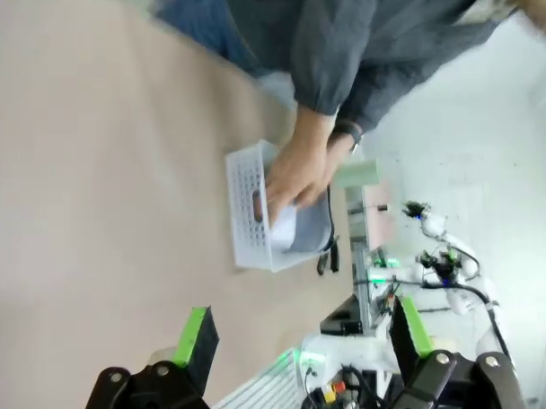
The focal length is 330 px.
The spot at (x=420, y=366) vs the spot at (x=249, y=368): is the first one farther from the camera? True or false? false
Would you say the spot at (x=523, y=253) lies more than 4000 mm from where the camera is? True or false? false
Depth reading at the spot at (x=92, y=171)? about 321 mm
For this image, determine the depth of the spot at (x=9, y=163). about 232 mm
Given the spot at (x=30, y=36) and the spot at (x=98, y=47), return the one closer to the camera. the spot at (x=30, y=36)
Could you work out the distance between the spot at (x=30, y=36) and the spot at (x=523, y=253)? about 3634 mm
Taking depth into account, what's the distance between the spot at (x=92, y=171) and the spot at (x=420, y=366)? about 350 mm
